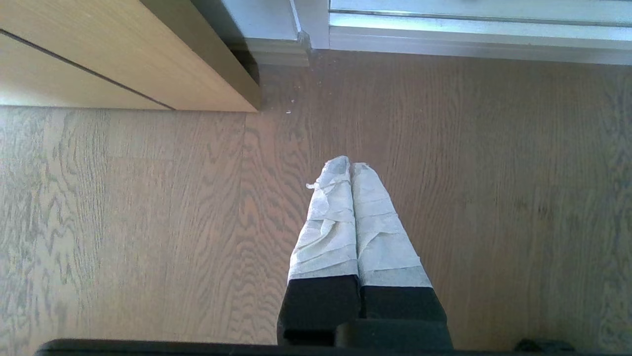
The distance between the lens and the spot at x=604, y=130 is 566 millimetres.
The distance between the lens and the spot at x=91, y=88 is 452 millimetres.
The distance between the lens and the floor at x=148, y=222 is 607 millimetres.
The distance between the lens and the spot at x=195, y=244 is 602 millimetres.
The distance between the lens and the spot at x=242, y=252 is 598 millimetres.
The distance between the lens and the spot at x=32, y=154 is 616 millimetres.
